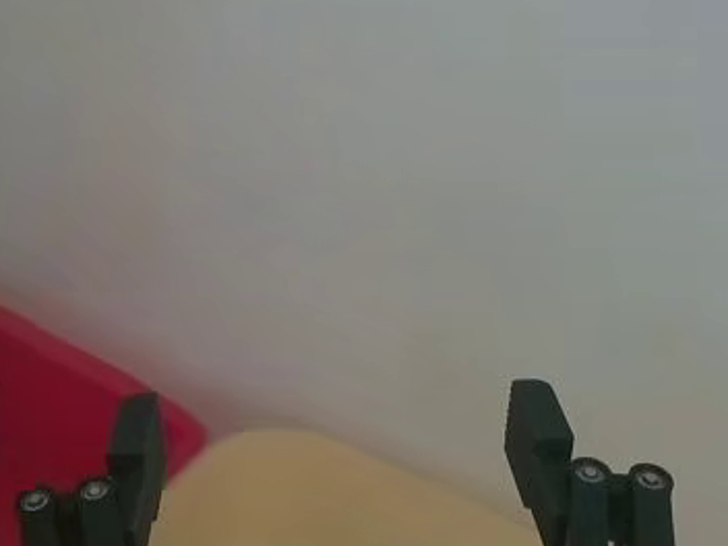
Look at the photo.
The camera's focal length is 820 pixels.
Relative to the camera, point (389, 172) sits at a depth of 337 mm.
Of point (238, 327) and point (520, 125), the more remote from the camera is point (238, 327).
Going straight from point (389, 172) to point (491, 495) covers 157 mm.
